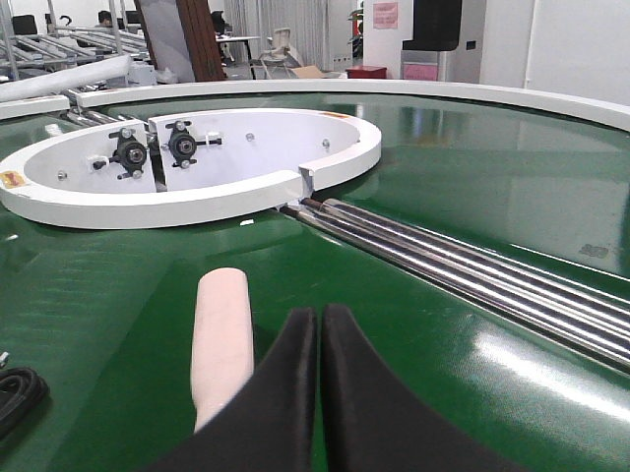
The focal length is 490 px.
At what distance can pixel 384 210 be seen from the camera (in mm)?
656

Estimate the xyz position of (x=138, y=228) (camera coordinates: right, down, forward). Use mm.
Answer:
(-220, 12, 601)

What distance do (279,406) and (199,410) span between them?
20.0 cm

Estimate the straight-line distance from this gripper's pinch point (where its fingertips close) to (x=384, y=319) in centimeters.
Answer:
30.6

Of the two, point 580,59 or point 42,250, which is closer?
point 42,250

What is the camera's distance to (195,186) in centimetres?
114.0

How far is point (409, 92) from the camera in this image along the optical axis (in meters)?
1.507

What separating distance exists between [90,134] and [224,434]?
3.295ft

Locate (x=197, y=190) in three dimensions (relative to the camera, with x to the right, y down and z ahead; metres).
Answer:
(-0.152, -0.036, 0.620)

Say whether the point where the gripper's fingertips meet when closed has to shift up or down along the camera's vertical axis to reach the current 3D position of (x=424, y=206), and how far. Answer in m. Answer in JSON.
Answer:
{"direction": "up", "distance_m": 0.046}

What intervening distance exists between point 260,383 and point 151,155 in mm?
1054

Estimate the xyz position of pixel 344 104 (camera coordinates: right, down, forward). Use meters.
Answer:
(0.081, -0.332, 1.413)

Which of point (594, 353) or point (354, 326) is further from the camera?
point (594, 353)

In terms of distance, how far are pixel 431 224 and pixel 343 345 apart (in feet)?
1.740

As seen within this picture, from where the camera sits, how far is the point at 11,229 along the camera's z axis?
62.3cm

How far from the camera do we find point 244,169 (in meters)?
1.142

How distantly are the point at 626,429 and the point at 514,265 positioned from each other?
21.6 cm

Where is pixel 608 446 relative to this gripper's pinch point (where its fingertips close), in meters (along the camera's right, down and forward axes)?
(0.171, 0.104, 0.166)

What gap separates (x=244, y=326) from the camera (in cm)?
31.9

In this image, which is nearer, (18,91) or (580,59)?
(18,91)

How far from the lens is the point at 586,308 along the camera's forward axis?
0.422 m

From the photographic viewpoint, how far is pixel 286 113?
110.5cm

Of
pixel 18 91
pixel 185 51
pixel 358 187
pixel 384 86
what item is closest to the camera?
pixel 358 187

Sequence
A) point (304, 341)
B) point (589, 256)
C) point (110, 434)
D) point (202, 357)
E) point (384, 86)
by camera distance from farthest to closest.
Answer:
point (384, 86)
point (589, 256)
point (110, 434)
point (202, 357)
point (304, 341)

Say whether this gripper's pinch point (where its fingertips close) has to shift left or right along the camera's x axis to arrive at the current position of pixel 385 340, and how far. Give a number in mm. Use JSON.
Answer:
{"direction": "right", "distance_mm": 55}

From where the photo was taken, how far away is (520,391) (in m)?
0.331

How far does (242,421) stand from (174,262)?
0.477 m
